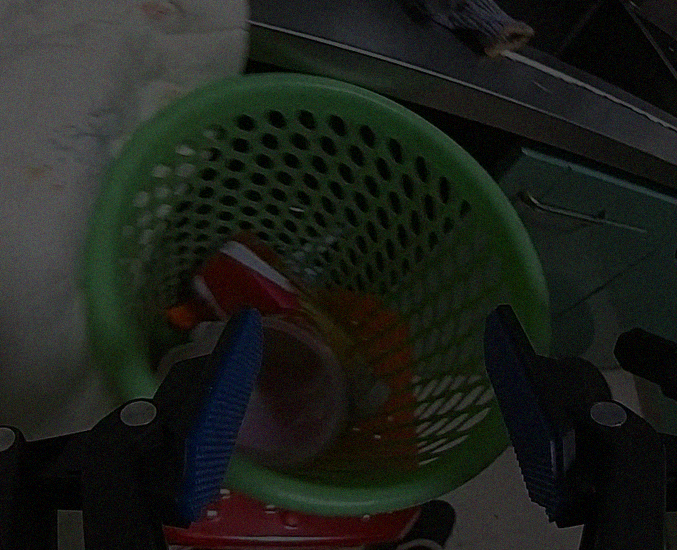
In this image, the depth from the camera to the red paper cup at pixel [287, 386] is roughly 26.1 centimeters.
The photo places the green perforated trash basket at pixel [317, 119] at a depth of 33.5 centimeters.
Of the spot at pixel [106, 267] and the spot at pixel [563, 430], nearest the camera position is the spot at pixel [563, 430].
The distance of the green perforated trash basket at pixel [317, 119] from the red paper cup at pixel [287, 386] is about 18.3 centimeters.
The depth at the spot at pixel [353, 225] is 41.8 centimeters.
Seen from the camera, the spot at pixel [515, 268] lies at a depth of 31.7 centimeters.
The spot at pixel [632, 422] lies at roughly 7.3 centimeters from the camera.
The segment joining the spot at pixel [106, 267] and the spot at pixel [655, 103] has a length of 76.2 centimeters.
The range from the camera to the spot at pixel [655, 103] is 62.1 centimeters.
